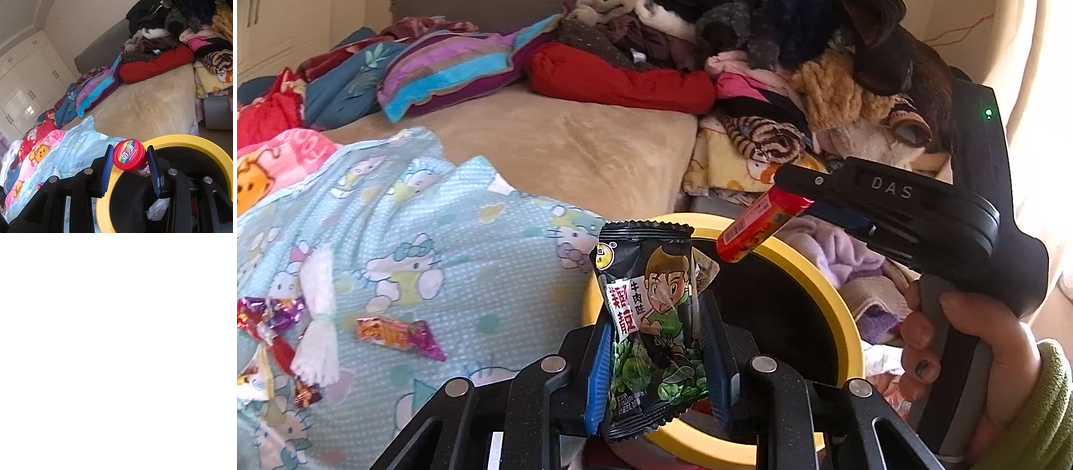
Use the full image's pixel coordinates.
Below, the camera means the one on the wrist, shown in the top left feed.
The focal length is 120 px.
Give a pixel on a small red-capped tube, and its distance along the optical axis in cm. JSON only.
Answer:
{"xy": [129, 157], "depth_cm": 11.0}

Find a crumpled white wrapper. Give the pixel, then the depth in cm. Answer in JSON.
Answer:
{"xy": [157, 208], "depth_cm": 28.3}

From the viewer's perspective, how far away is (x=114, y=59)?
61.44 inches

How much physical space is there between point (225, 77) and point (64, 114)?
1.182 m

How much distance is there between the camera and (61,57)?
2.731 metres

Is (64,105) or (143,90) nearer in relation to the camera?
(143,90)

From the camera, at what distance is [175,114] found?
0.441m

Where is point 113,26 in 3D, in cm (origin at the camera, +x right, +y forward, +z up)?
(-8.1, 132.6, 123.8)

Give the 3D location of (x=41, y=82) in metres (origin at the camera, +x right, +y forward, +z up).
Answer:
(-1.880, 2.483, 0.838)

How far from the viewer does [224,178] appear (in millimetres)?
124

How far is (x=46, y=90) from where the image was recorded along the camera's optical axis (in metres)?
2.590

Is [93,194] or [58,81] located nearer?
[93,194]

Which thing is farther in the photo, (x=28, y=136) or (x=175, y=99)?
(x=28, y=136)

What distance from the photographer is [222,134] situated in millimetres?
504

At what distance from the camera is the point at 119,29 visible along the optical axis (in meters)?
1.235

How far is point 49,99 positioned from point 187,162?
309.7cm

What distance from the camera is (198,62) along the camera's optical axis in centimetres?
54.0

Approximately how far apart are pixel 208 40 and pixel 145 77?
0.457 meters

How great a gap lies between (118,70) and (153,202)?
85.0 centimetres
